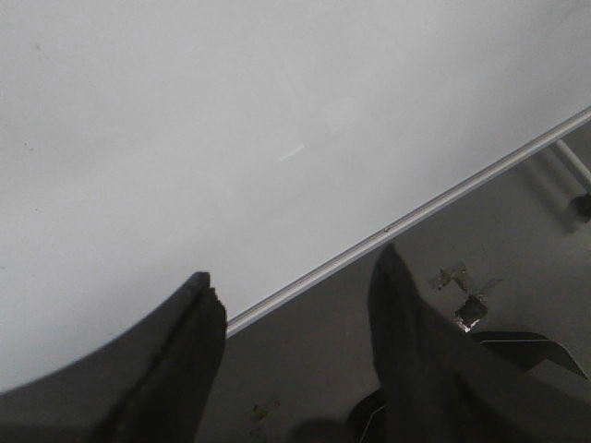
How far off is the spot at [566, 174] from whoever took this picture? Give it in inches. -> 47.6 inches
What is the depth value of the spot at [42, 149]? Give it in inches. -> 10.4 inches
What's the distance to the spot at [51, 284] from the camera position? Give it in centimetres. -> 31.3 centimetres
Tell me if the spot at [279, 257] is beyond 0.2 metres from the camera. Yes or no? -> yes
